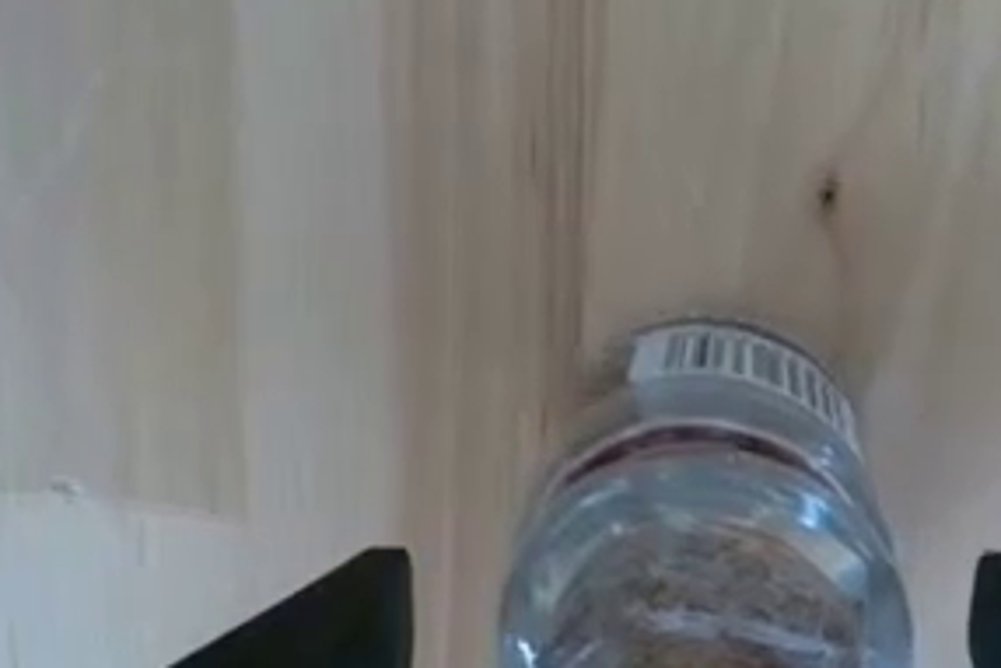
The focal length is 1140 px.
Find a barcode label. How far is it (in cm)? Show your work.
Pixel: (691, 347)
Opposite edges: (639, 342), (845, 399)
Span in pixels = √((845 - 639)² + (399 - 342)²) = 214 px
True span ≈ 2.6 cm
Distance from the camera = focal length × true span / span in pixels = 1140 × 2.6 / 214 = 13.9 cm
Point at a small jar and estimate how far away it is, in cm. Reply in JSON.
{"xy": [708, 627], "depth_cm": 10.2}
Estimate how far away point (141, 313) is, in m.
0.157
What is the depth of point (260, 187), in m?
0.149
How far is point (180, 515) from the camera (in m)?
0.167
